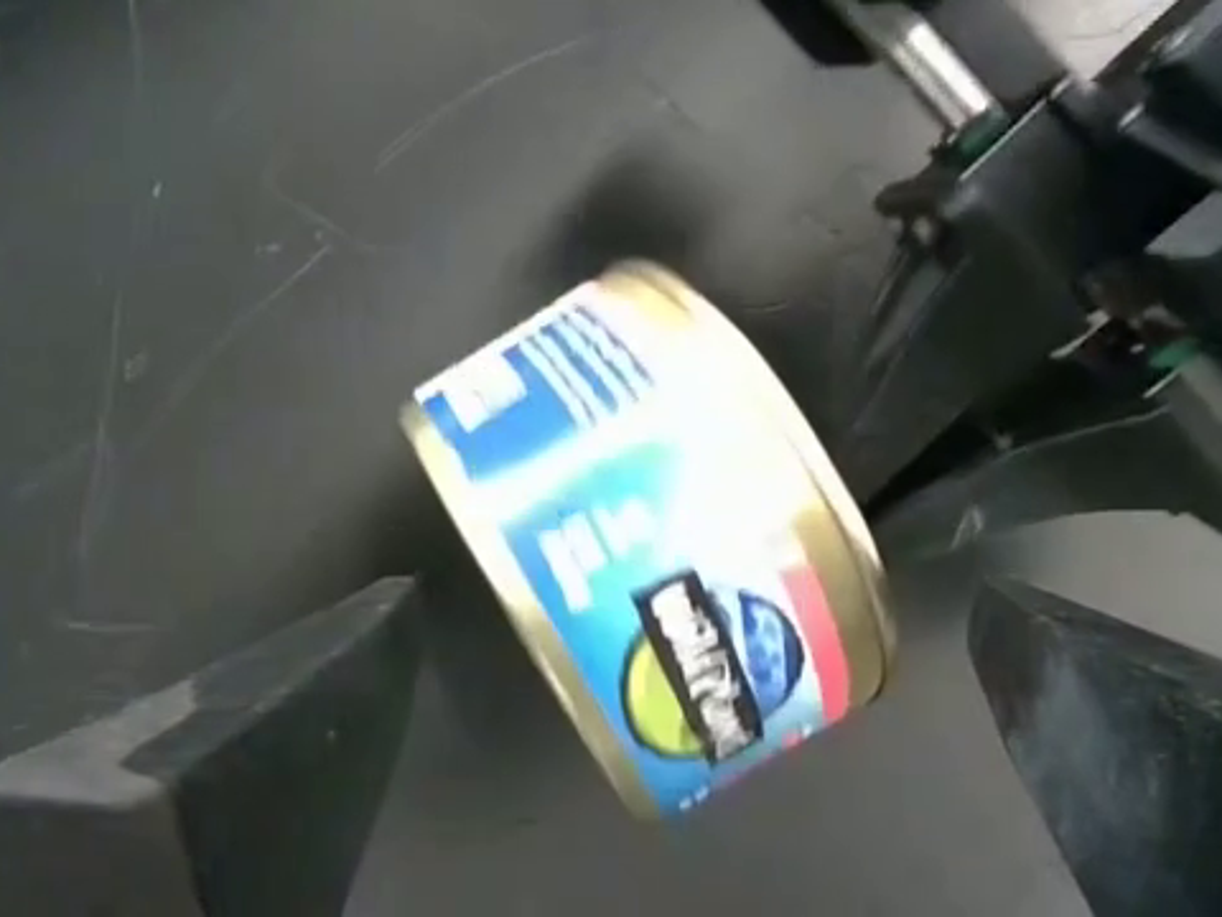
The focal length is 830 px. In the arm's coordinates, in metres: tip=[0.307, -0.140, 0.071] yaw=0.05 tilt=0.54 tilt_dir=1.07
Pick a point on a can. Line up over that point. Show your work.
Can: at (622, 454)
Where the gripper would land: (700, 609)
Error right in the picture ≈ -0.010 m
Error up in the picture ≈ 0.021 m
Picture right, in the arm's axes = (cos(yaw), sin(yaw)) = (cos(0.05), sin(0.05)) = (0.999, 0.050)
Picture up, in the arm's axes = (-sin(yaw), cos(yaw)) = (-0.050, 0.999)
Move = error right × picture right + error up × picture up = -0.010 × (0.999, 0.050) + 0.021 × (-0.050, 0.999) = (-0.011, 0.020) m
Target = tip + move = (0.307, -0.140) + (-0.011, 0.020) = (0.296, -0.120) m
Distance to move = √((-0.011)² + 0.020²) = 0.023 m
Lined up to begin with (within 0.02 m)? 0.023 ≥ 0.02, so no
